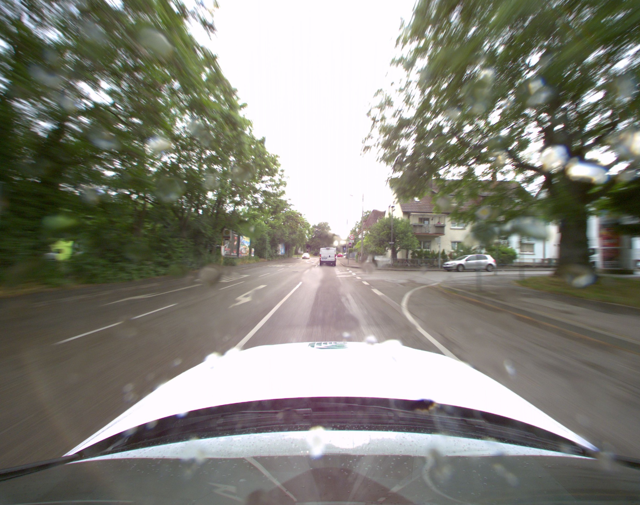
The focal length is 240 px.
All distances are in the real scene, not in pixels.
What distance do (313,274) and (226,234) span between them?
9498 millimetres

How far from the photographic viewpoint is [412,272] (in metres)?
20.5

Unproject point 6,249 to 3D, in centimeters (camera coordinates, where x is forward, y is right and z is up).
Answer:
(720, -956, 6)

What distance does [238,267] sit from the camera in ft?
72.6

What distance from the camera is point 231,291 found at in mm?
9868

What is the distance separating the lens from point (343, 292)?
9551 millimetres

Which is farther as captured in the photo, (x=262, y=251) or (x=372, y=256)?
(x=262, y=251)

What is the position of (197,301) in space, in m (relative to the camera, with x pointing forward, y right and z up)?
(7.76, -4.12, -1.61)

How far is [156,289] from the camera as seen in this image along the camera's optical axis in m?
10.2

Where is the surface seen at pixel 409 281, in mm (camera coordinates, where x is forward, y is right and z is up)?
(13056, 4605, -1659)

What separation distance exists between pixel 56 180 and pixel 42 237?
6.53 ft

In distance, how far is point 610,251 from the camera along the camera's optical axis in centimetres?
1404

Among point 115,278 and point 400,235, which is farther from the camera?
point 400,235

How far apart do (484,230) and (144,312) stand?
1216 cm

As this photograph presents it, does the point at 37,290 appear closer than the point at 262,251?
Yes

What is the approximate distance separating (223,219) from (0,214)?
1484cm

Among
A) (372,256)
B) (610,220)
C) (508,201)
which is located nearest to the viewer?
(508,201)

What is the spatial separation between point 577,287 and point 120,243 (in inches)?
846

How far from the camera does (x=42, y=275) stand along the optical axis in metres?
8.14

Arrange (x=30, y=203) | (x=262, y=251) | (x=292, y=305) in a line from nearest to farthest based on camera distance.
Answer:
(x=292, y=305) < (x=30, y=203) < (x=262, y=251)

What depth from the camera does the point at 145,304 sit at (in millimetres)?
7278

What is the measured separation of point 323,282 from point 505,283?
8647mm

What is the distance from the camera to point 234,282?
41.8 ft
